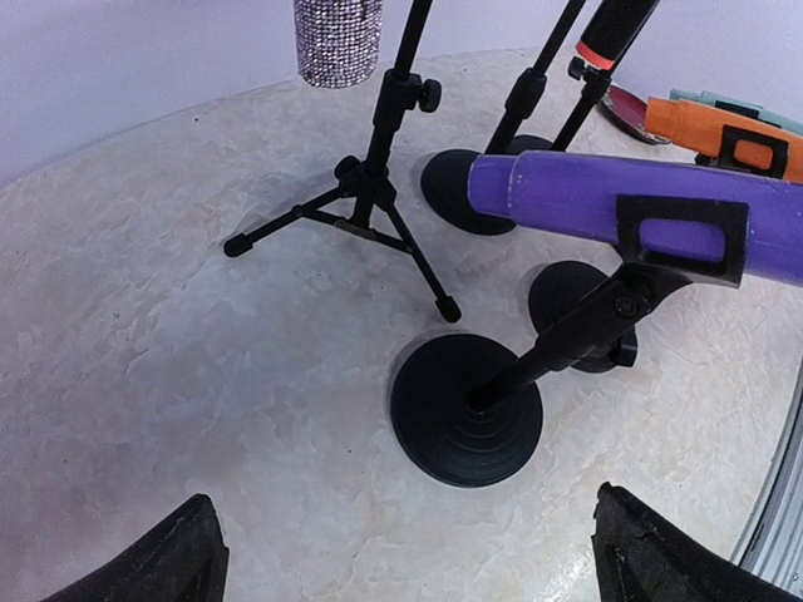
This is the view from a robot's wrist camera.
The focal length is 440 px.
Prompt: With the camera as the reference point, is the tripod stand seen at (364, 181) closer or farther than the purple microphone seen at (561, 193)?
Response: farther

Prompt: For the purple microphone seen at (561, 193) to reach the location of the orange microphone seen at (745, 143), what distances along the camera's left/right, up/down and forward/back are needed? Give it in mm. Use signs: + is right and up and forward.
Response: [148, 56, 50]

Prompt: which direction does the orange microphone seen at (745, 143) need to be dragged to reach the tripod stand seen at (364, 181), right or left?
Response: left

